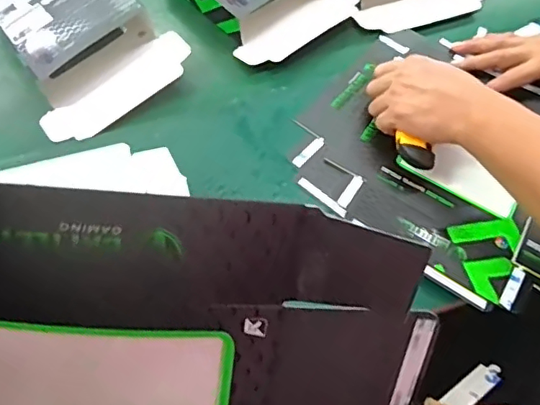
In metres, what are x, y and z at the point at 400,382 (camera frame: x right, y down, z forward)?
(0.056, 0.077, 0.264)

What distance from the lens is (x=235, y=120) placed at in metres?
0.64

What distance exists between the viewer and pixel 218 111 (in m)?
0.65

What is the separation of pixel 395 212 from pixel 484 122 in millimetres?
127

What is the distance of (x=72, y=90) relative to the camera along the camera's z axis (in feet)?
2.11

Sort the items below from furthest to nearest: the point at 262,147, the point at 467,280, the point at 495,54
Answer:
the point at 495,54
the point at 262,147
the point at 467,280

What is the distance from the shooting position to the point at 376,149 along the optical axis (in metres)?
0.64

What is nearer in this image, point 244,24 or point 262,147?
point 262,147

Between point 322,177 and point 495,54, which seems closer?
point 322,177

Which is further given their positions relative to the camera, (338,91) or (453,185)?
(338,91)

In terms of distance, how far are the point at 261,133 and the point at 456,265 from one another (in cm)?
24.7

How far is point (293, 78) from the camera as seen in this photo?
0.69m

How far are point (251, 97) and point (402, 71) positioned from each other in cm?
17.9

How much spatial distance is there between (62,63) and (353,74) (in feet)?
1.21

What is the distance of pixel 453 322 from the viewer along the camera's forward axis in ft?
2.50

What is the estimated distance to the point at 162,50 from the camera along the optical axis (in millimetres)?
656

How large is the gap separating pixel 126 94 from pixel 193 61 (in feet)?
0.33

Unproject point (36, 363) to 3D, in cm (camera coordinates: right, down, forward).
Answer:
(-10.9, 7.3, 25.6)

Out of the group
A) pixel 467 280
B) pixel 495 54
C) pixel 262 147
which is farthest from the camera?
pixel 495 54

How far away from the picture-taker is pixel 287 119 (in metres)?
0.65

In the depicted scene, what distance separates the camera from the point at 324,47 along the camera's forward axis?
2.351 feet

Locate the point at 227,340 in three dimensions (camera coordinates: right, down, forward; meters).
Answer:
(-0.019, 0.056, 0.237)

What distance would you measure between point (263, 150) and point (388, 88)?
15.7 cm
